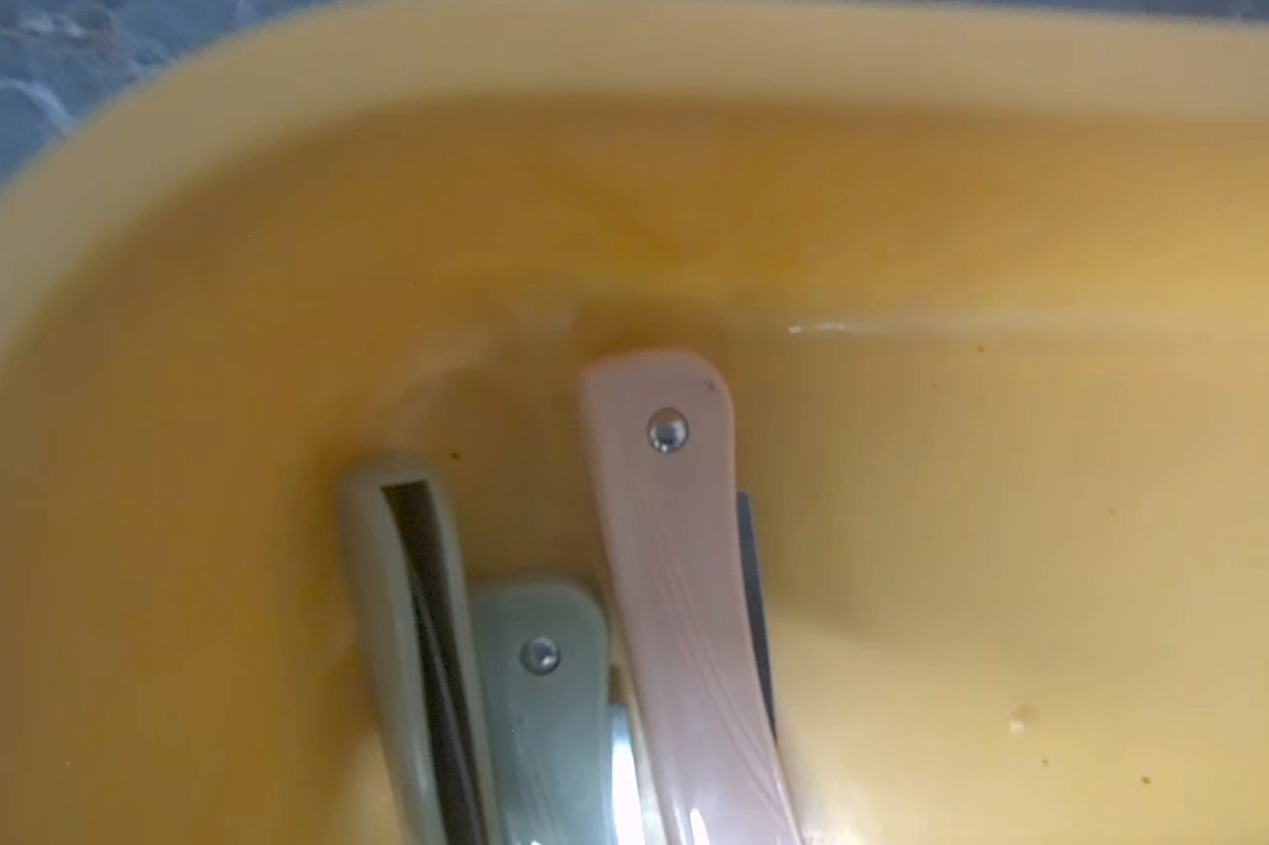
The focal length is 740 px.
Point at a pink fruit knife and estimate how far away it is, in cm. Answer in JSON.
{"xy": [691, 687], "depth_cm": 11.3}
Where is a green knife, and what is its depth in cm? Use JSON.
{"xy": [569, 836], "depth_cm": 11.7}
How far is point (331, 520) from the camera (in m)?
0.103
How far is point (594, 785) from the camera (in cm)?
11.6
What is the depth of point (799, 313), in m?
0.111
